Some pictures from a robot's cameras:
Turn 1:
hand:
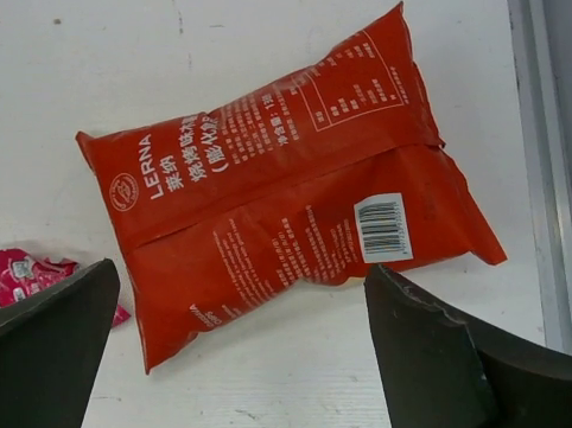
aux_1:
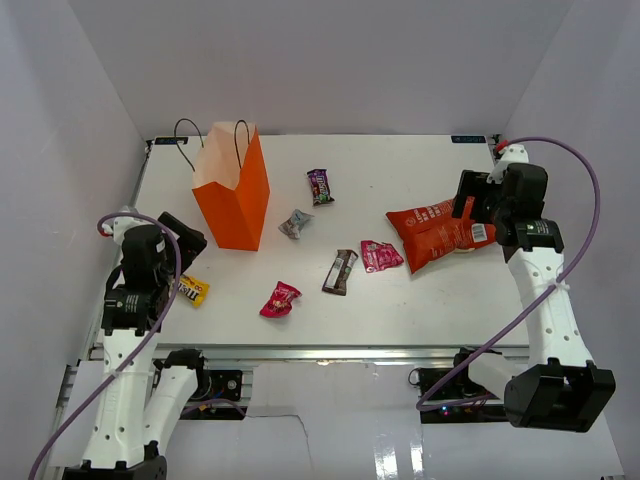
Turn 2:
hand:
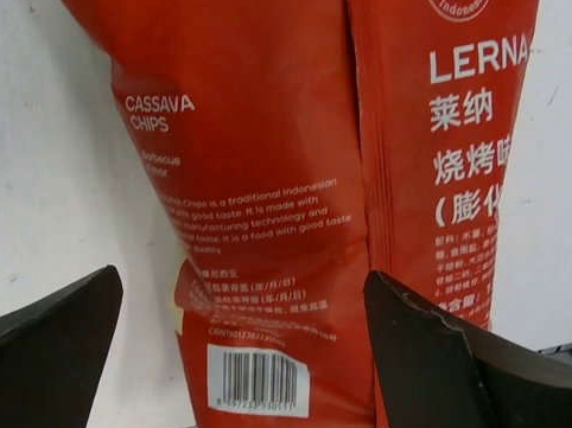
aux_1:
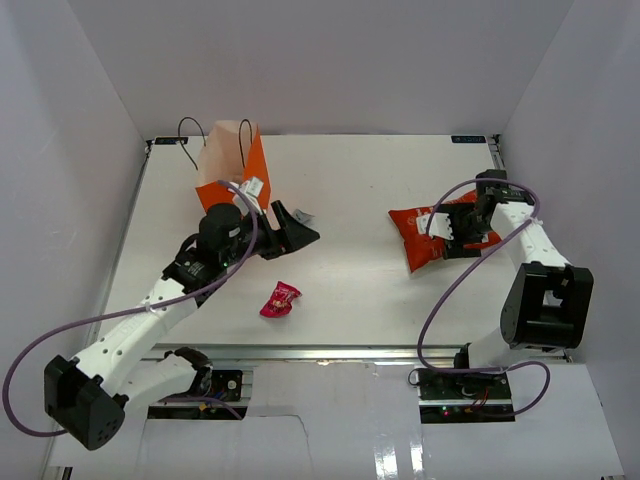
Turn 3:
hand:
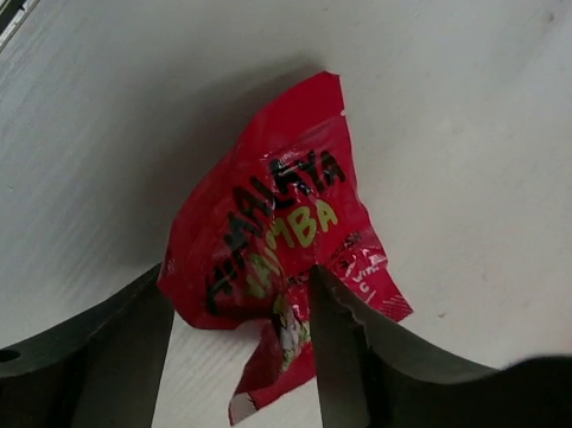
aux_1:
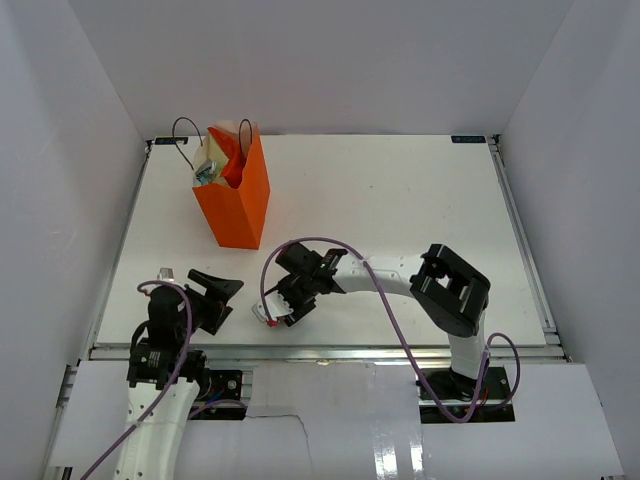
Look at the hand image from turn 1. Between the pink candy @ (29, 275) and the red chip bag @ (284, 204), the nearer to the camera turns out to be the red chip bag.
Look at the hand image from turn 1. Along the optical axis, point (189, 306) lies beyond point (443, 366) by 22.0 centimetres.
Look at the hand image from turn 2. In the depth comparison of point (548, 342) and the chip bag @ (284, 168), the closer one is the chip bag @ (284, 168).
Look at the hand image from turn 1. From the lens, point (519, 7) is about 40.9 centimetres away.
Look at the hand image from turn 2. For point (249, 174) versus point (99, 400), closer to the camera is point (249, 174).
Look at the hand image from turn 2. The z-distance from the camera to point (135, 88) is 13.9 centimetres.
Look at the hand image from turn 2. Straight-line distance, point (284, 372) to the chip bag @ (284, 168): 9.8 centimetres.
